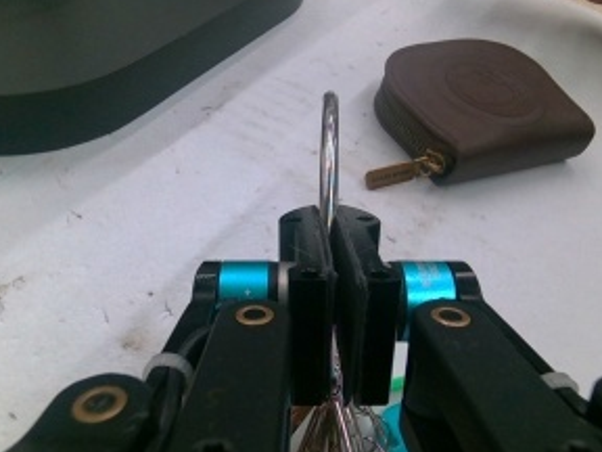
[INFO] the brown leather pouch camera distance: 8.8in
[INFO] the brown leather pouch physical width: 4.4in
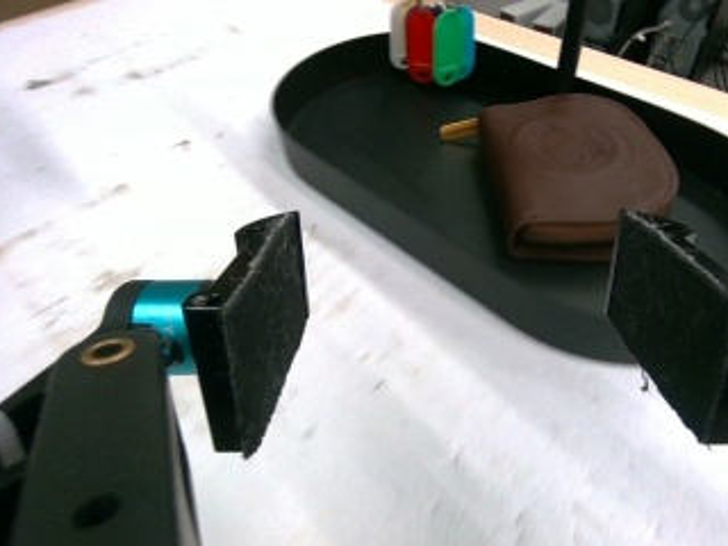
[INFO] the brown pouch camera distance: 9.6in
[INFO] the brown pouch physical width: 3.3in
